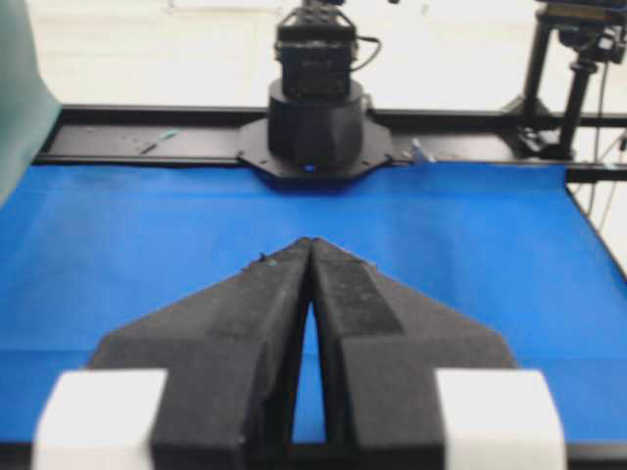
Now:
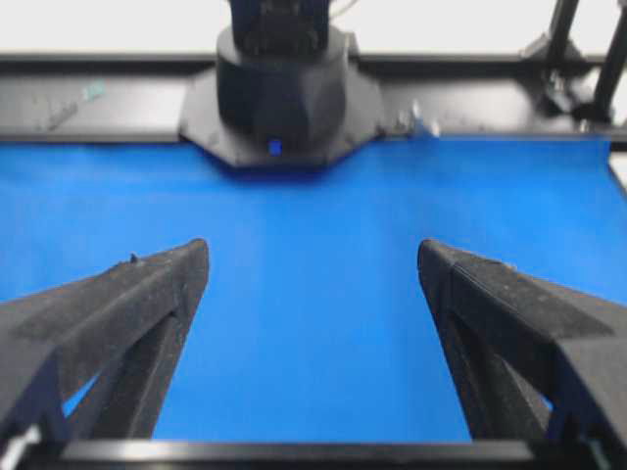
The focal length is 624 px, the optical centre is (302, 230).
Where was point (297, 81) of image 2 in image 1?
[327, 117]
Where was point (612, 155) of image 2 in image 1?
[570, 182]
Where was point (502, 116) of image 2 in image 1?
[485, 155]
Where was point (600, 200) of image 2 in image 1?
[557, 209]
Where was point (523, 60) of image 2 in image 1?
[503, 114]
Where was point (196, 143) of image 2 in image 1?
[250, 163]
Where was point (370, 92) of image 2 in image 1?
[382, 132]
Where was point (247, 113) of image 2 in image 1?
[289, 141]
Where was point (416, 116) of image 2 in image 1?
[417, 147]
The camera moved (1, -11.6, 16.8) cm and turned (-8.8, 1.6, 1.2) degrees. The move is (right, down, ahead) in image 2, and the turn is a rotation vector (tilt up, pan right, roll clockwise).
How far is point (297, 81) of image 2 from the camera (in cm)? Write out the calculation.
In image 1: (327, 117)
Lens distortion: small
Without the rotation = (327, 117) rotated by (8.8, -1.6, -1.2) degrees = (307, 14)
Disparity in y = 14 - 81 = -67 px
Pixels from centre = 14 - 230 = -216 px
Depth = (focal length * move down - pixels from centre * move ahead) / disparity = (624 * (-11.6) - (-216) * 16.8) / (-67) = (-7238.4 - (-3628.8)) / (-67) = -3609.6 / (-67) = 53.9 cm
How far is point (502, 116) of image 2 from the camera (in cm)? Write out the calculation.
In image 1: (485, 155)
Lens distortion: small
Without the rotation = (485, 155) rotated by (8.8, -1.6, -1.2) degrees = (469, 52)
Disparity in y = 52 - 116 = -64 px
Pixels from centre = 52 - 230 = -178 px
Depth = (focal length * move down - pixels from centre * move ahead) / disparity = (624 * (-11.6) - (-178) * 16.8) / (-64) = (-7238.4 - (-2990.4)) / (-64) = -4248 / (-64) = 66.4 cm
